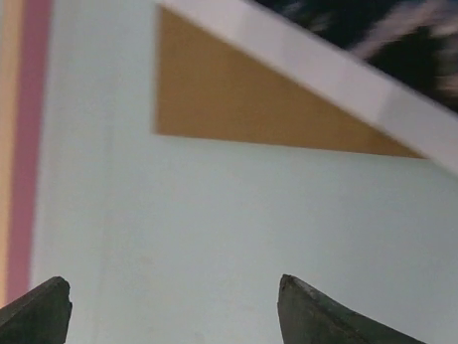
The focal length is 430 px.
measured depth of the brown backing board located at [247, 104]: 19.0 cm.
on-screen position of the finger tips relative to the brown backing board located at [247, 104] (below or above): Below.
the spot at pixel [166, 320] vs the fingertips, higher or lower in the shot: Lower.
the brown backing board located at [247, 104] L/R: Right.
